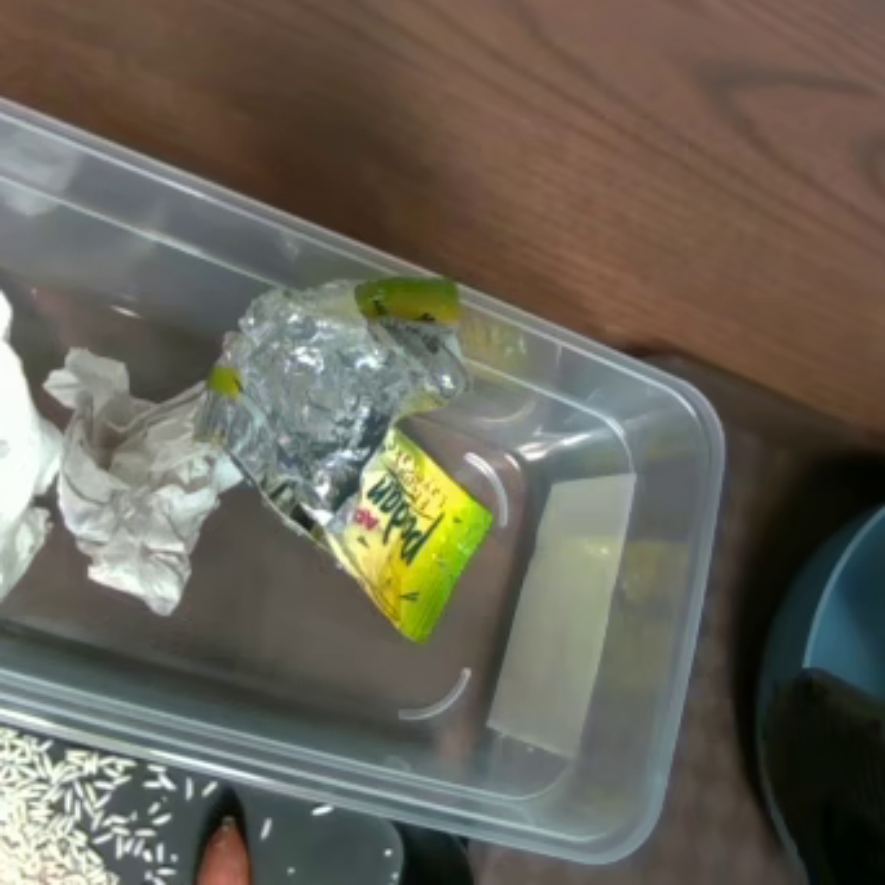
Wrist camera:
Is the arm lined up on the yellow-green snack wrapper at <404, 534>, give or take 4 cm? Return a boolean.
false
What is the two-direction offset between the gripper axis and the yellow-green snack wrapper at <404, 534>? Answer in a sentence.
The in-plane displacement from the gripper axis to the yellow-green snack wrapper at <404, 534> amounts to 1.5 cm right and 9.4 cm down.
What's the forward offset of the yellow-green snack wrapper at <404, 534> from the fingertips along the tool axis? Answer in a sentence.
Counting only the direction the gripper points, the yellow-green snack wrapper at <404, 534> is ahead of the jaw tips by 17.7 cm.
